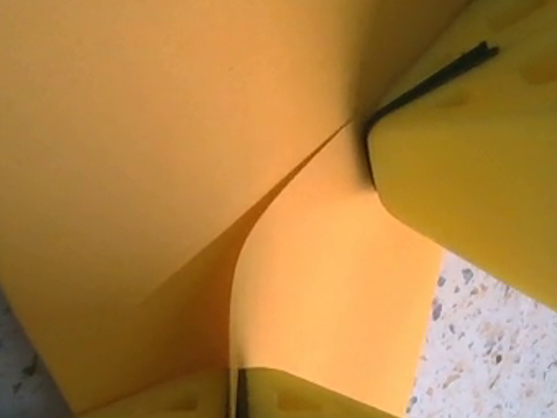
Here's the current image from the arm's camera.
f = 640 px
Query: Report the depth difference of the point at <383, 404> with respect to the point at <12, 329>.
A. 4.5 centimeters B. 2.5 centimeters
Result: A
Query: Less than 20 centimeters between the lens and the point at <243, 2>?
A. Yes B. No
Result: A
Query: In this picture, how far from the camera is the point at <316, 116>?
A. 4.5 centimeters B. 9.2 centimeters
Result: B
